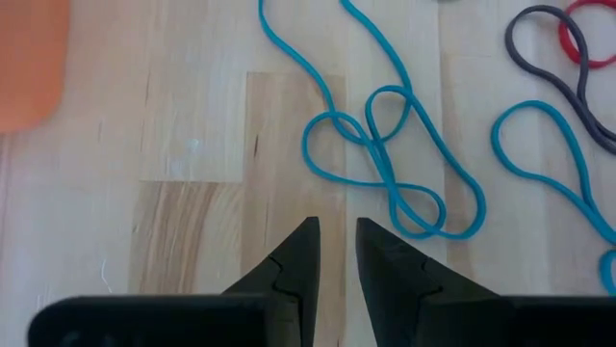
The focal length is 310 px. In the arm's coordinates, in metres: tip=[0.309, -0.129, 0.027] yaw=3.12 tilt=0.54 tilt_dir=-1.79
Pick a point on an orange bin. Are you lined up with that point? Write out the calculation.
Orange bin: pixel (33, 18)
Where the gripper would land: (329, 231)
Offset right in the image ≈ -0.113 m
Offset up in the image ≈ 0.076 m
Image right, in the arm's axes = (cos(yaw), sin(yaw)) = (cos(3.12), sin(3.12)) = (-1.000, 0.022)
Image up, in the arm's axes = (-sin(yaw), cos(yaw)) = (-0.022, -1.000)
Move = offset right × image right + offset up × image up = -0.113 × (-1.000, 0.022) + 0.076 × (-0.022, -1.000) = (0.111, -0.078) m
New position = tip + move = (0.309, -0.129) + (0.111, -0.078) = (0.420, -0.207) m
Distance to move = √(0.111² + (-0.078)²) = 0.136 m
Lined up (within 0.02 m)? 0.136 ≥ 0.02, so no
